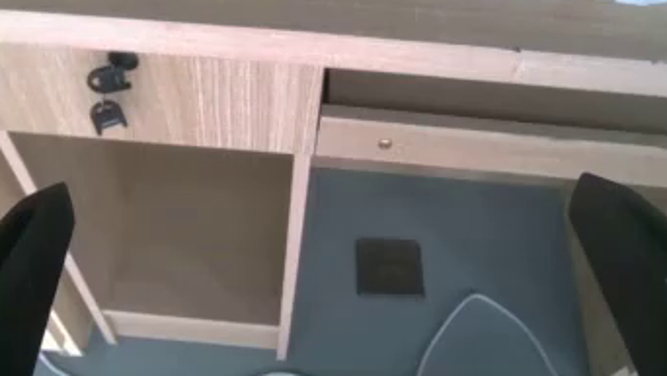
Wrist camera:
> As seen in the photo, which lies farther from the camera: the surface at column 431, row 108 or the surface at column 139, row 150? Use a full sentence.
Of the surface at column 431, row 108 and the surface at column 139, row 150, the more remote from the camera is the surface at column 139, row 150.
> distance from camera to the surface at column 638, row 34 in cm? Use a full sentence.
Measured from the camera, the surface at column 638, row 34 is 47.1 cm away.
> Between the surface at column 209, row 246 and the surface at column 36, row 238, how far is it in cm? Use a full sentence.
The actual distance between the surface at column 36, row 238 and the surface at column 209, row 246 is close to 92.2 cm.
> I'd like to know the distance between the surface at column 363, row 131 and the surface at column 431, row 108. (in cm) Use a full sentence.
The 3D distance between the surface at column 363, row 131 and the surface at column 431, row 108 comes to 5.9 cm.
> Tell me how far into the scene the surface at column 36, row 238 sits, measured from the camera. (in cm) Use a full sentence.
Along the camera's viewing axis, the surface at column 36, row 238 is 10.5 cm out.
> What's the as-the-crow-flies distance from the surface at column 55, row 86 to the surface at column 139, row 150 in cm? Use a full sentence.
The distance of the surface at column 55, row 86 from the surface at column 139, row 150 is about 56.0 cm.
